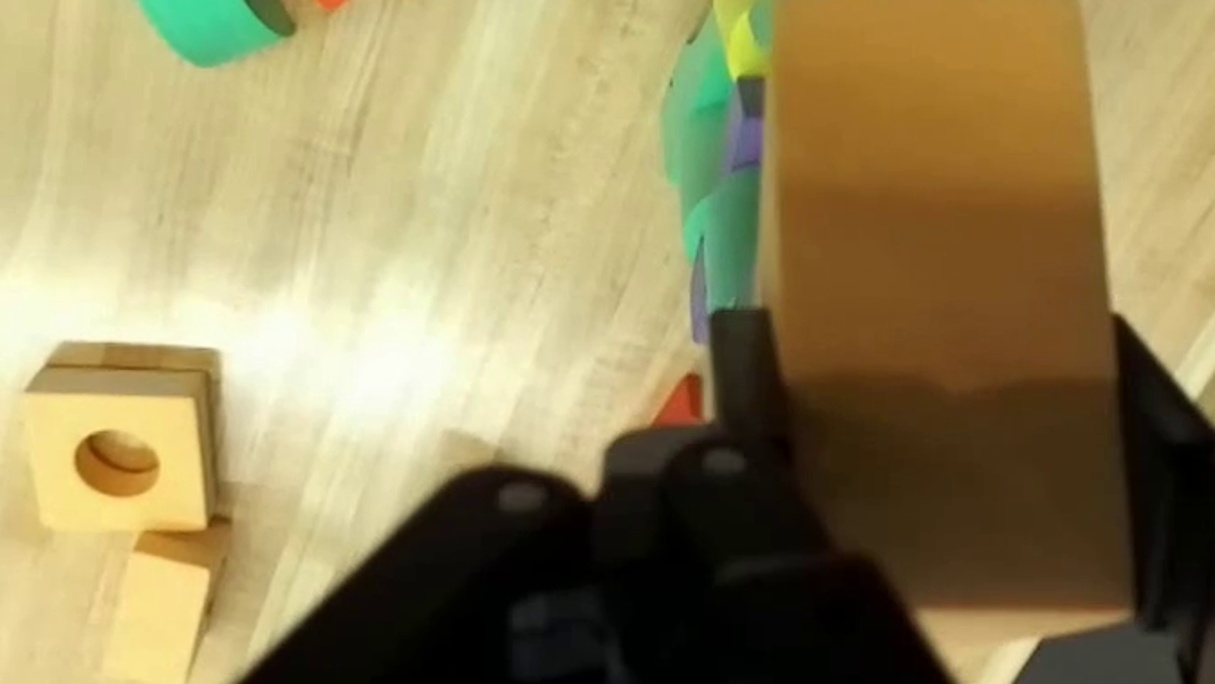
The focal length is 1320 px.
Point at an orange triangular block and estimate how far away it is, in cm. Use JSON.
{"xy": [939, 184], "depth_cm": 16.0}
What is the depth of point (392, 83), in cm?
55.8
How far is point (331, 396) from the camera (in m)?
0.623
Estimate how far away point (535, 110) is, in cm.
56.7
